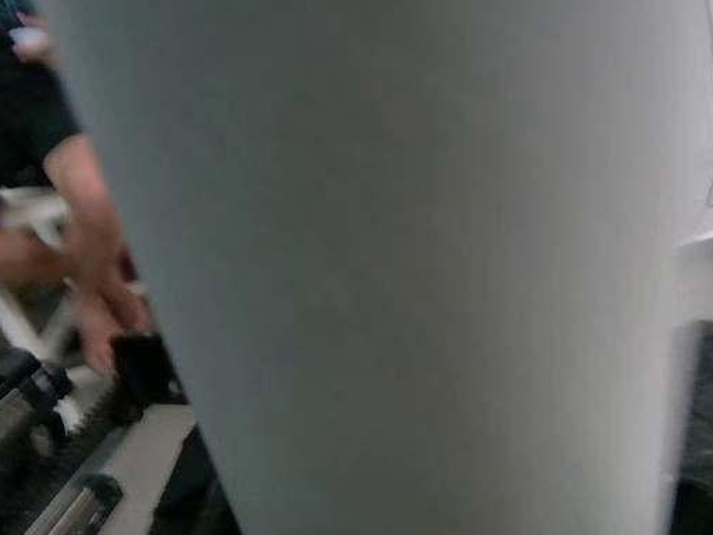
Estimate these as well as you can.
Based on this photo, what's the distance between point (598, 103) and the leg near (396, 259)?
Just about 2 centimeters.
What depth does the camera see the leg near (396, 259) at?
The camera is 5 centimeters from the leg near (396, 259).
Can you tell how far point (598, 103) is from the camera?
Point (598, 103) sits about 5 centimeters away.
